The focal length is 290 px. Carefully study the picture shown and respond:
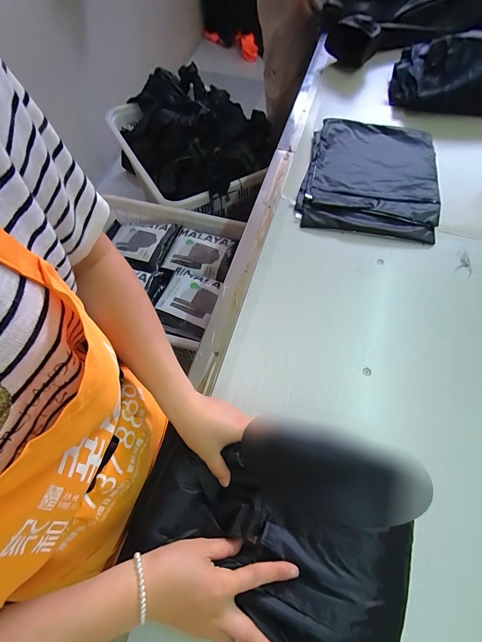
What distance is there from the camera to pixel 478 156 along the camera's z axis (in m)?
0.805

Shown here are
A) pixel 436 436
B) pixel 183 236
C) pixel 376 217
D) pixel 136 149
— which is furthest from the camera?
pixel 136 149

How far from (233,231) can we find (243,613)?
45.58 inches

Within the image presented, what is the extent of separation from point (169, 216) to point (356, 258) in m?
0.907

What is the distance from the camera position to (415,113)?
0.824 metres

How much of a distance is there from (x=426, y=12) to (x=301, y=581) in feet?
4.321

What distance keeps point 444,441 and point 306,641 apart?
36.3 centimetres

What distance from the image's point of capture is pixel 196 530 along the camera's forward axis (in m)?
0.304

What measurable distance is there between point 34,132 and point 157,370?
0.217m

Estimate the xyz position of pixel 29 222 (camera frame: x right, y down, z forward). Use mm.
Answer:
(-136, -62, 202)

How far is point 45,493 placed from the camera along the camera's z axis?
0.201 metres

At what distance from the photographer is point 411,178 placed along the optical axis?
0.704 metres

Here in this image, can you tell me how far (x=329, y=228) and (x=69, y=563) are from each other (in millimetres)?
667

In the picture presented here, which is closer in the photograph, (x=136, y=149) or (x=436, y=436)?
(x=436, y=436)

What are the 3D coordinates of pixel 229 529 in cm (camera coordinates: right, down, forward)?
(-1.3, 23.3, 30.6)

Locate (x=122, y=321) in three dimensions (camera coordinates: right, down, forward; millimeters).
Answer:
(-127, 3, 322)

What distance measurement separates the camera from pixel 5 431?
18.2cm

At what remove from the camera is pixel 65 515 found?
0.735ft

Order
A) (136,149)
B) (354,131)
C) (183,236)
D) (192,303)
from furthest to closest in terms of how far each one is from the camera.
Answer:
(136,149) > (183,236) > (192,303) > (354,131)

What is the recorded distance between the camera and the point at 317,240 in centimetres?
62.0

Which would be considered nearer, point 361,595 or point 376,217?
point 361,595

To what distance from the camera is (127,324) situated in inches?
12.77

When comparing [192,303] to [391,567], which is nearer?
[391,567]
